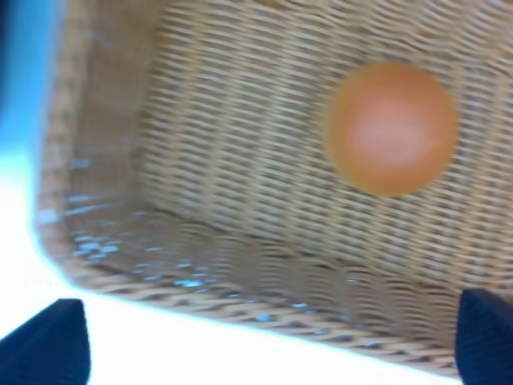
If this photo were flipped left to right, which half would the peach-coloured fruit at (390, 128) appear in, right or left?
left
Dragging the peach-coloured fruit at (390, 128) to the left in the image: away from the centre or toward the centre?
toward the centre
